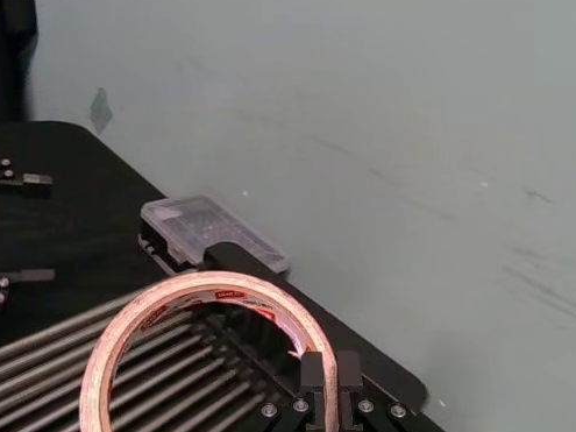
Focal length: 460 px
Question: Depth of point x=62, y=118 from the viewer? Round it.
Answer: 85cm

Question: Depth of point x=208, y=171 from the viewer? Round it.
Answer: 57cm

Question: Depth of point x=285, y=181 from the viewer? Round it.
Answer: 48cm

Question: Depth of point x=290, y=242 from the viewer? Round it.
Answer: 49cm

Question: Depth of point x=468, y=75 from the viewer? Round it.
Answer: 33cm

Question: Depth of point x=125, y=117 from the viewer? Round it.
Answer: 69cm

